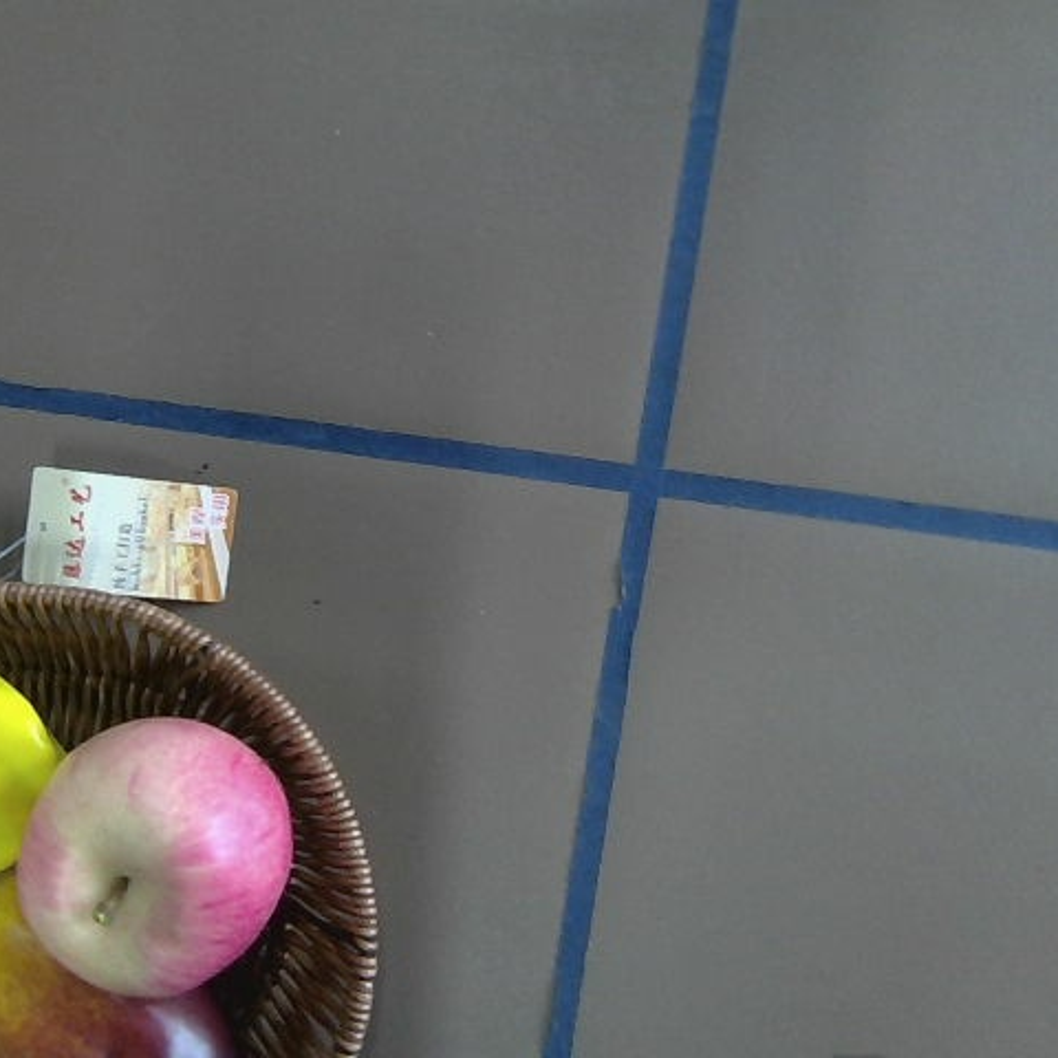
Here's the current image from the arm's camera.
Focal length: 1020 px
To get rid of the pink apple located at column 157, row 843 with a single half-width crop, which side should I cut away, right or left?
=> Left.
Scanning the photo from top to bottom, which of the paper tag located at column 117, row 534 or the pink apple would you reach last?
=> The pink apple.
